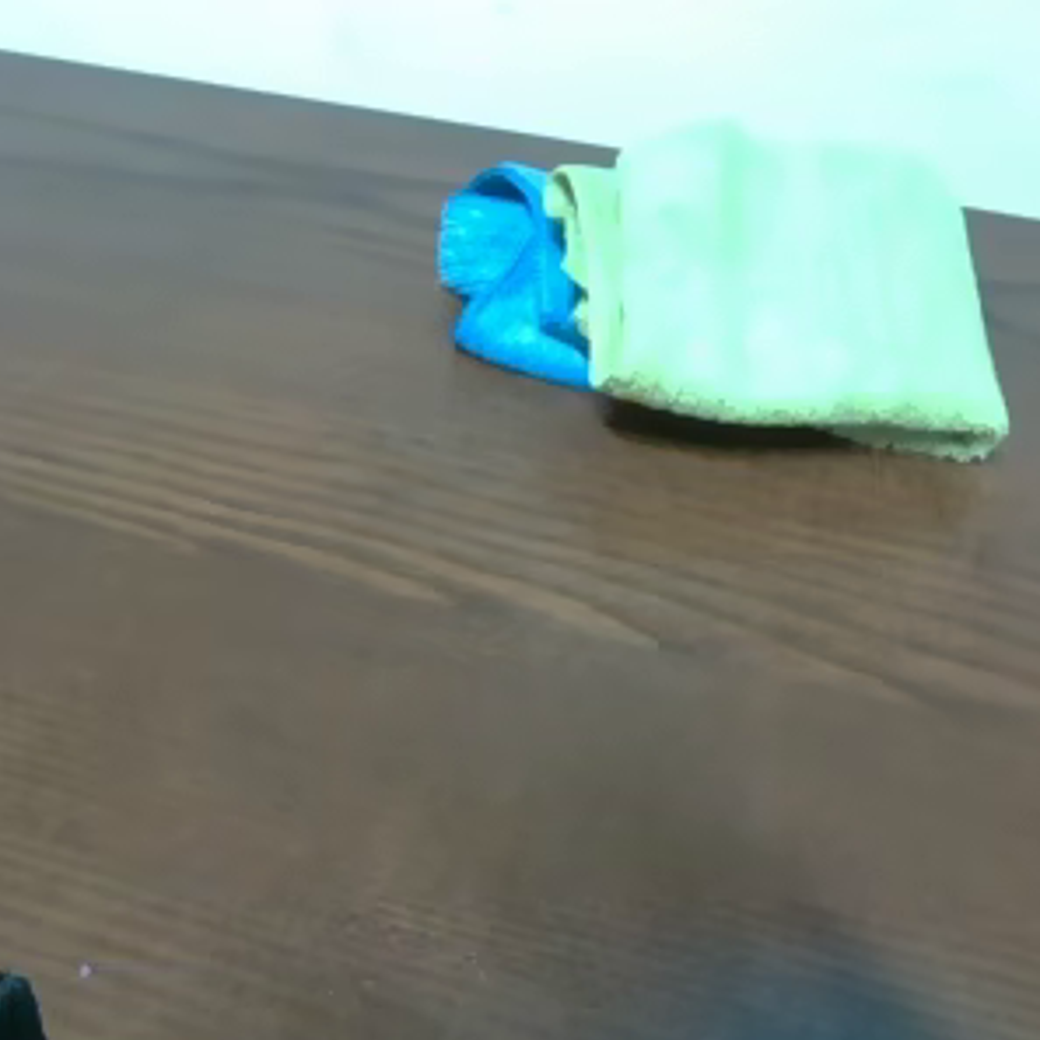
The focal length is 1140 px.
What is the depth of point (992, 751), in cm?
30.7
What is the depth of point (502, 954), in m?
0.25
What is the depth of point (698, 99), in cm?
57.2
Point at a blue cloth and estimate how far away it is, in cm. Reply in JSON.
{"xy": [502, 274], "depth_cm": 42.5}
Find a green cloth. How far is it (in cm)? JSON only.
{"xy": [768, 264], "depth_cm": 38.1}
